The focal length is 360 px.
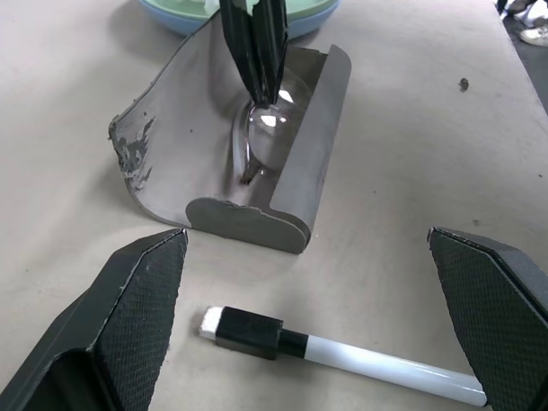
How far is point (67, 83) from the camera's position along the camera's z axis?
23.6 centimetres

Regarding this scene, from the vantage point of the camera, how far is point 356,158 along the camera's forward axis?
0.664 feet

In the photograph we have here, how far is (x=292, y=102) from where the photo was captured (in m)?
0.229

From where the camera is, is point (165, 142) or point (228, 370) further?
point (165, 142)

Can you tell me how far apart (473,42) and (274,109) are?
0.720 ft

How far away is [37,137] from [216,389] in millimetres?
172

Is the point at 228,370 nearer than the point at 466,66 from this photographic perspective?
Yes

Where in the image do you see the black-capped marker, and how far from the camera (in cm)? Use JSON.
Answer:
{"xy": [340, 352], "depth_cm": 12.2}

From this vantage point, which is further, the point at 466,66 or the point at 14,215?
the point at 466,66

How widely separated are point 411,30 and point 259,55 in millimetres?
198

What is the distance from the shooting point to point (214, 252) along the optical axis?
0.508 ft

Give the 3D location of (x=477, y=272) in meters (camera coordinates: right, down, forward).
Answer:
(0.046, 0.015, 0.079)

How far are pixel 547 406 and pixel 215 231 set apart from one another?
125 mm

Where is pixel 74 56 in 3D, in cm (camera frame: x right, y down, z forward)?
(-14.6, -10.9, 25.9)

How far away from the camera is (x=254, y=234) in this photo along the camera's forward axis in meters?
0.151

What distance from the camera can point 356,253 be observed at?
16.0 cm

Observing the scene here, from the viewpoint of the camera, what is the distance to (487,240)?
0.083 meters

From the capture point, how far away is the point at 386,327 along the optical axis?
0.139 m
